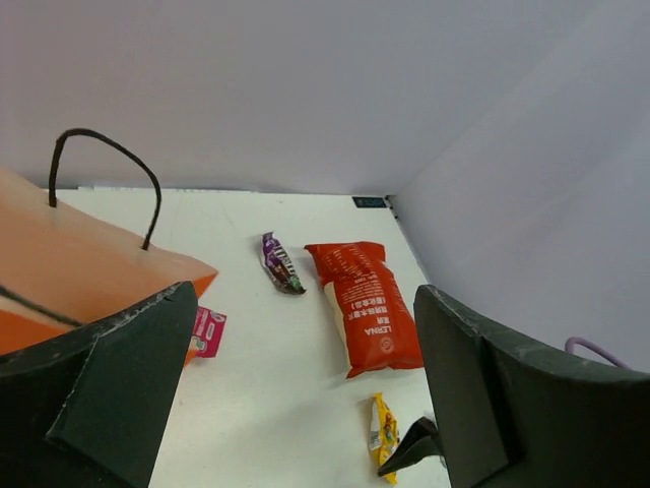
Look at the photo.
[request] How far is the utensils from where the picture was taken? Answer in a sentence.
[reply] The camera can't see the utensils from here.
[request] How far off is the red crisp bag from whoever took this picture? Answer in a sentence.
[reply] The distance from the camera to the red crisp bag is 659 mm.
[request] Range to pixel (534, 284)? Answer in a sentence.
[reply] The camera is separated from pixel (534, 284) by 807 mm.
